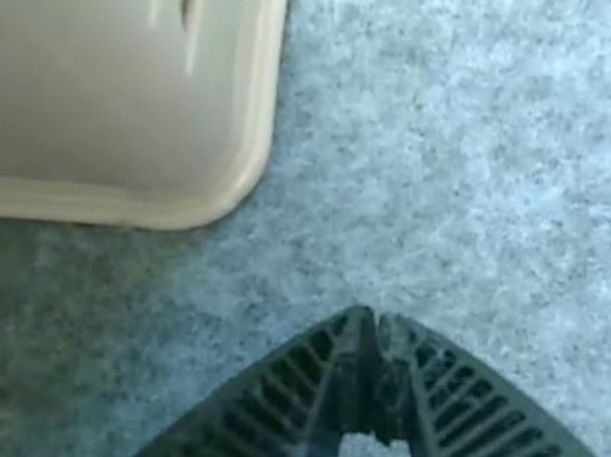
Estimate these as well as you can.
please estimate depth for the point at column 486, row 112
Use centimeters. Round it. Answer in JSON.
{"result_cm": 15}
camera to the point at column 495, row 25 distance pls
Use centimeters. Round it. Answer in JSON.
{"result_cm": 16}
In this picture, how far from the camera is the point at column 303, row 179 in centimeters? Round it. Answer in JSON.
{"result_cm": 16}
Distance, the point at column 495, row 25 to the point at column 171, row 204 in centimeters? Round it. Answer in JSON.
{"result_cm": 7}
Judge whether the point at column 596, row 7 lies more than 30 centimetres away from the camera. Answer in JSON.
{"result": false}
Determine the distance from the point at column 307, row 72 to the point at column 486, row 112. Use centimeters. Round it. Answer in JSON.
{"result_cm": 4}
